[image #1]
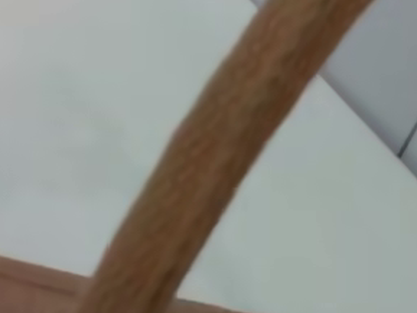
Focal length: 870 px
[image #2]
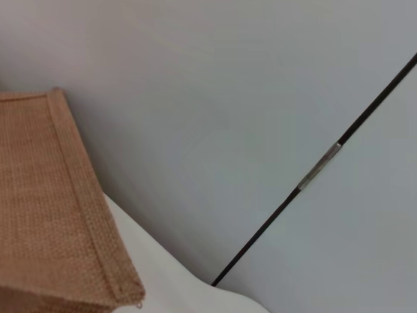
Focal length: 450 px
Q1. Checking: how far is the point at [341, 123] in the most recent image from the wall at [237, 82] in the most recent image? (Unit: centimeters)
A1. About 7.1 cm apart.

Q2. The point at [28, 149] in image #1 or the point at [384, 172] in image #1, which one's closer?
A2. That's the point at [28, 149] in image #1.

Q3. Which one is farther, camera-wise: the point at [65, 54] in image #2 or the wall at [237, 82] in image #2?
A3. The point at [65, 54] in image #2 lies farther out.

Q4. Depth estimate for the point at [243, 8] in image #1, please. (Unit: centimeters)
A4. Close to 59.6 cm.

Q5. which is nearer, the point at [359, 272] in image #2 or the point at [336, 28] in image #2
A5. The point at [336, 28] in image #2 is nearer.

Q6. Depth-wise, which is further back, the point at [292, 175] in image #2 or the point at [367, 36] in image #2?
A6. The point at [292, 175] in image #2 is further away.

